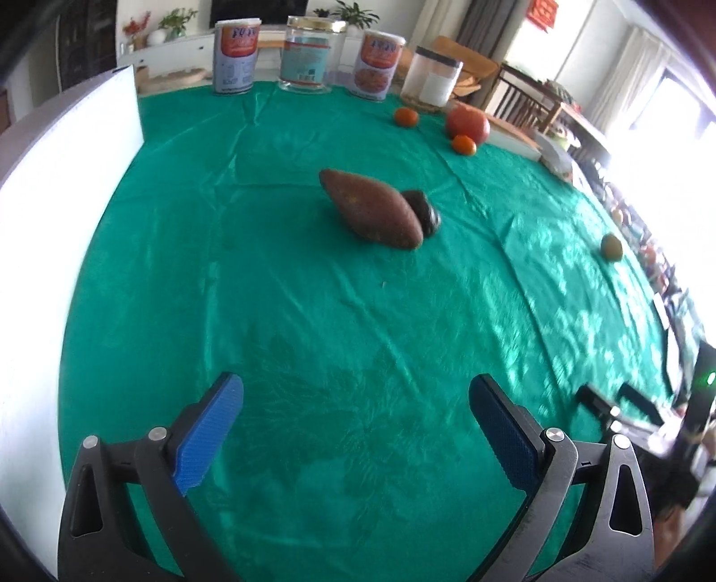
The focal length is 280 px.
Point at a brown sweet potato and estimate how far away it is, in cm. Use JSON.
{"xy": [372, 208], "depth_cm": 16.7}
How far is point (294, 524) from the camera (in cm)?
9.4
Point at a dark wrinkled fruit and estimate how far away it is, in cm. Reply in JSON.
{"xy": [423, 211], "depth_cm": 18.3}
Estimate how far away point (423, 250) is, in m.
0.20
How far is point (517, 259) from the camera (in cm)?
23.0
